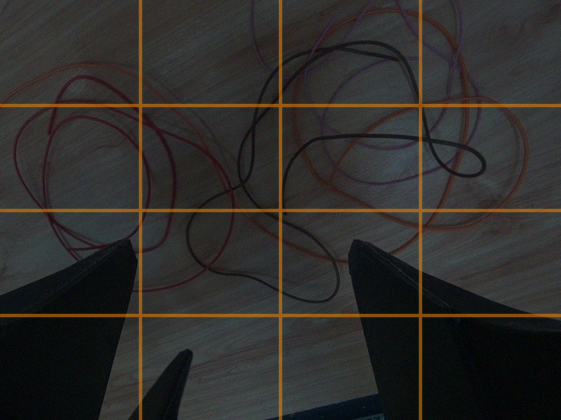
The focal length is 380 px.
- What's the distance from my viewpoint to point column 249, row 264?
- 261 mm
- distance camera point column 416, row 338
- 95 mm
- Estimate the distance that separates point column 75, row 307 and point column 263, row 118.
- 163 mm
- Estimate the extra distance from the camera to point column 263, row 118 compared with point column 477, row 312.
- 145 mm
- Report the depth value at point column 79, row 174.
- 250 mm
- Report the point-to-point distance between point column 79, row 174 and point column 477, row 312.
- 251 mm
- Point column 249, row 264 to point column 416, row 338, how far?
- 175 mm
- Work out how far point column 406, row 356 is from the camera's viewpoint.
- 101 mm
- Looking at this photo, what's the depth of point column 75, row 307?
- 93 mm
